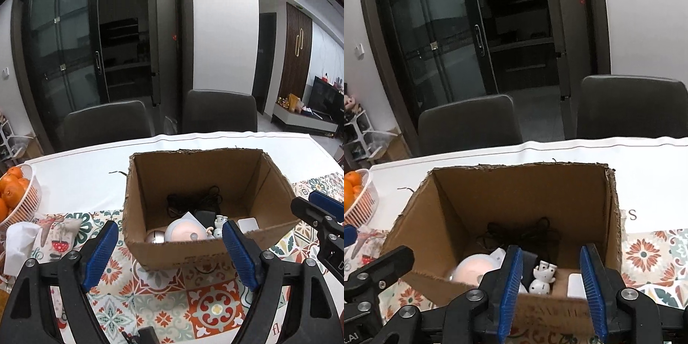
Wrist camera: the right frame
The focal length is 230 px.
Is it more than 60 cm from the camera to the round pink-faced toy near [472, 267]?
no
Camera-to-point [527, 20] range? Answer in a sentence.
The camera sees point [527, 20] at a depth of 270.4 cm.
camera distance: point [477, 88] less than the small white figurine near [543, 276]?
no
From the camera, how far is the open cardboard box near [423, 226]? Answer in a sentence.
Seen from the camera, the open cardboard box near [423, 226] lies at a depth of 27.3 cm.
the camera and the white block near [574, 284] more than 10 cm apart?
yes
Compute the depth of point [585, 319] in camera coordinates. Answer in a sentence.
The range from the camera to point [585, 319] is 15.2 cm.
